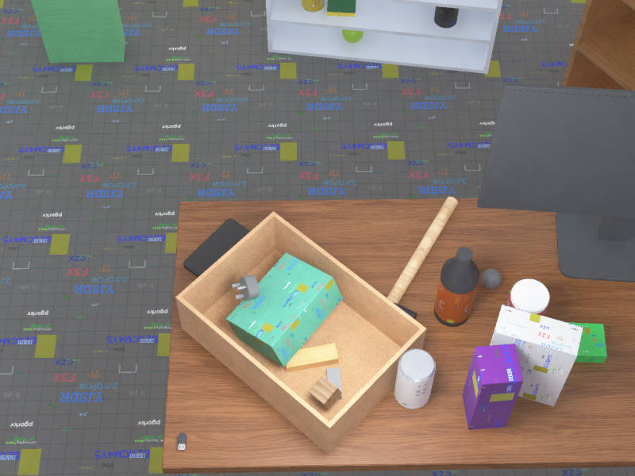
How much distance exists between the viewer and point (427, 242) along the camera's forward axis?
2.12 metres

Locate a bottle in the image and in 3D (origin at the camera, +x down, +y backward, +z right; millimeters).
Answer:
(456, 289), at (93, -1923, 253)

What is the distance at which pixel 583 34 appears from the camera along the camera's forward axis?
315.0 centimetres

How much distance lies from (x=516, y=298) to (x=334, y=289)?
0.34m

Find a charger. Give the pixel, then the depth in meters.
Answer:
(247,288), 1.943 meters

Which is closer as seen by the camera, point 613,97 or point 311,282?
point 613,97

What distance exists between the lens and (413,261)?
6.864 feet

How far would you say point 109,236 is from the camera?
3140mm

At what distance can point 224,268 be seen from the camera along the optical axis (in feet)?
6.57

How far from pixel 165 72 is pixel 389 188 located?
862 millimetres

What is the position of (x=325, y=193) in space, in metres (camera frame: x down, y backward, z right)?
(-0.137, -3.230, 0.025)

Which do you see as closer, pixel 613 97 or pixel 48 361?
pixel 613 97

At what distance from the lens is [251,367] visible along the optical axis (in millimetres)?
1888

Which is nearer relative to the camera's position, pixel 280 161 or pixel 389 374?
pixel 389 374

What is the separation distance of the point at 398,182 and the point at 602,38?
75.3cm

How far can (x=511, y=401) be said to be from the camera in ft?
6.01

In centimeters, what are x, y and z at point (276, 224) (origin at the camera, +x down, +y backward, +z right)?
(-2.5, -205.3, -7.9)

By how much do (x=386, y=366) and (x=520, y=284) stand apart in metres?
0.31

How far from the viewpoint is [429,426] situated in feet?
6.32
